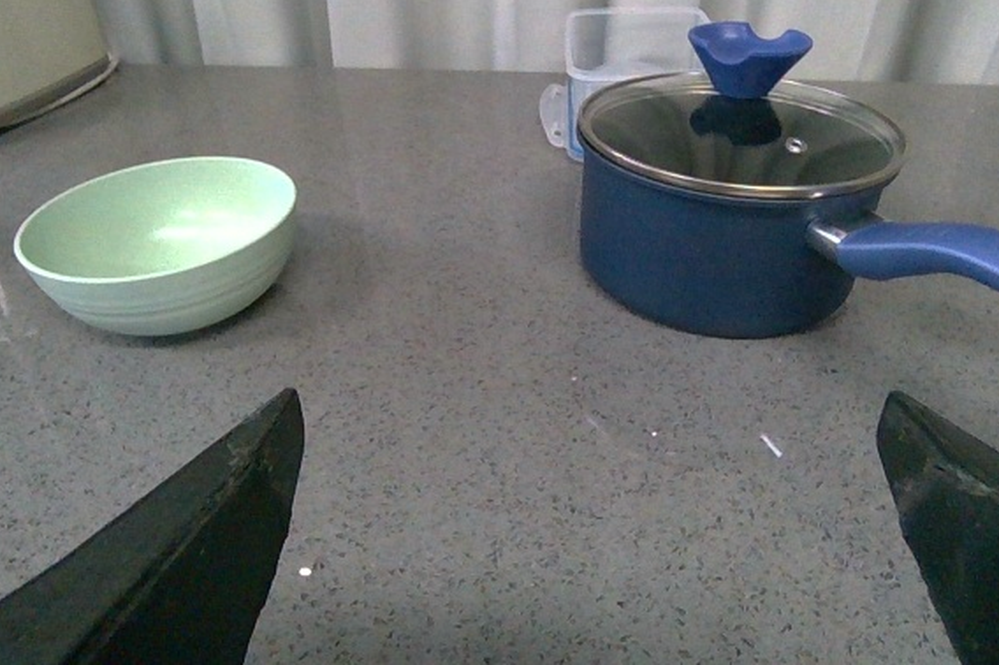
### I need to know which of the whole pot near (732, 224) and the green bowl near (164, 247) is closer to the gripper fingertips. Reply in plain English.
The whole pot.

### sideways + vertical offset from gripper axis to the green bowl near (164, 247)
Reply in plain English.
You'd move 22.1 cm to the left and 13.6 cm down.

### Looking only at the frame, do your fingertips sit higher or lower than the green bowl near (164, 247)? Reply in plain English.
In the frame, the fingertips appear lower than the green bowl near (164, 247).

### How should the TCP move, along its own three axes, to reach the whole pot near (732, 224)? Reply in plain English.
The fingertips will meet the whole pot near (732, 224) after a gripper-frame move of 9.0 cm to the right, 8.2 cm down and 21.1 cm forward.

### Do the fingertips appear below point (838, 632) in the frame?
No.

